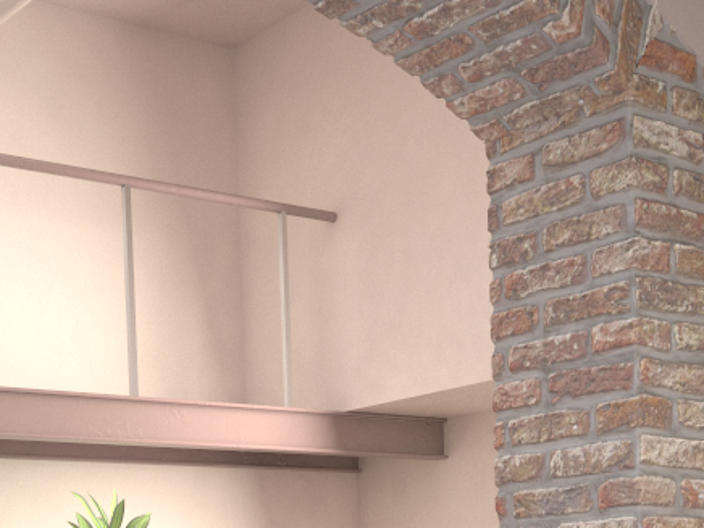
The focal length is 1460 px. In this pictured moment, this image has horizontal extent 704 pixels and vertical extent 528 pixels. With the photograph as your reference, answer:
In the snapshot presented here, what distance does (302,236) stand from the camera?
25.4 feet

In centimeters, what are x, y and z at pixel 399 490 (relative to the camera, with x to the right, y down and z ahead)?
(27, 119, 794)

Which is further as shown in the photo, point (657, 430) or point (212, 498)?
point (212, 498)

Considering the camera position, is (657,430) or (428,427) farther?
(428,427)

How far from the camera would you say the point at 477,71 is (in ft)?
10.6

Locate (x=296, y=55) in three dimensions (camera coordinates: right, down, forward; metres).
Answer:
(-0.29, -1.00, 7.95)

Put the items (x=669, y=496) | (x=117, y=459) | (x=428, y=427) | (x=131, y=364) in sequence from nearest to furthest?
(x=669, y=496), (x=131, y=364), (x=117, y=459), (x=428, y=427)

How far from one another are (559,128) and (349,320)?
4170 millimetres

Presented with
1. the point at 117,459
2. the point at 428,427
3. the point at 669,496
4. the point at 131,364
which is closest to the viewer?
the point at 669,496

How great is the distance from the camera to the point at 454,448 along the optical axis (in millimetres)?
7663

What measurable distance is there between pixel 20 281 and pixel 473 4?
15.1 ft

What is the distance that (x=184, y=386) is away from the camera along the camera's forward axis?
25.4 feet

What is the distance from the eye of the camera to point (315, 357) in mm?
7539

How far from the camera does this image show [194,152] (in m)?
8.09

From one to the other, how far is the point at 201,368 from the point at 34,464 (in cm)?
119

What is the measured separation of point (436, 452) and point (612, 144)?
470 centimetres

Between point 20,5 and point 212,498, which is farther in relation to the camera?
point 212,498

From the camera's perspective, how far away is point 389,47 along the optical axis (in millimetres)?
3236

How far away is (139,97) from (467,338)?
7.57ft

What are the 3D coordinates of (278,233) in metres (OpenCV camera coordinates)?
(-0.35, -0.14, 7.33)

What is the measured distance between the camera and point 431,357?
688cm

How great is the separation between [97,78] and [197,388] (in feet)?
5.22

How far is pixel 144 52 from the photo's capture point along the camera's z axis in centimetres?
801
